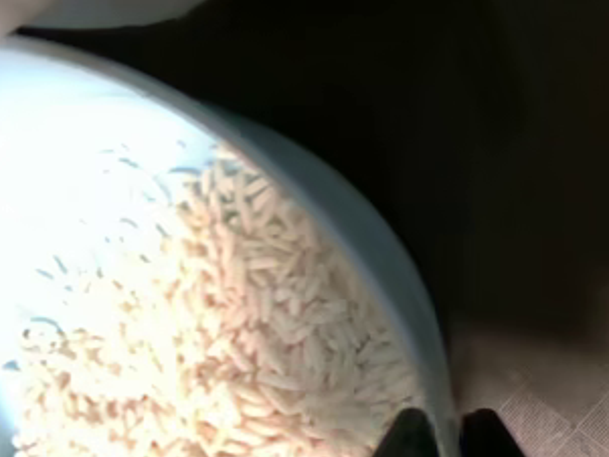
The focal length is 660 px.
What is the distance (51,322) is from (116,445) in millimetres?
27

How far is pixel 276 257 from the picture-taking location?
11.8cm

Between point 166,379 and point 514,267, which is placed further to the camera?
point 166,379

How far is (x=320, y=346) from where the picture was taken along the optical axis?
118 mm

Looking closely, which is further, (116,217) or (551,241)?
(116,217)

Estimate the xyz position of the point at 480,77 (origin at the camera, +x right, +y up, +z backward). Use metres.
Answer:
(0.029, 0.025, -0.104)

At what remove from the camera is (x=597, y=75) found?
97 mm

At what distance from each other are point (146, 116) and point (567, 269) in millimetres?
77

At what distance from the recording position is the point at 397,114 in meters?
0.111

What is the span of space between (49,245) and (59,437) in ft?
0.127

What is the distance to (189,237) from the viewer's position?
4.90 inches

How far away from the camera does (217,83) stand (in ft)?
0.401

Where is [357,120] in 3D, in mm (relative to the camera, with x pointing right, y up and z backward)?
(9, 19, -114)

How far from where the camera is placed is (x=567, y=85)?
0.325 feet

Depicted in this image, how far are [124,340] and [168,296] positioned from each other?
0.014 m

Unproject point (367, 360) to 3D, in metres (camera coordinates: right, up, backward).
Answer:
(0.011, -0.023, -0.115)

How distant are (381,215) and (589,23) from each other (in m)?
0.047

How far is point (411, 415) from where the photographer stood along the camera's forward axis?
89mm

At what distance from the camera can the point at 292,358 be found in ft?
0.394

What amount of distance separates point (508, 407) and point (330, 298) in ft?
0.124
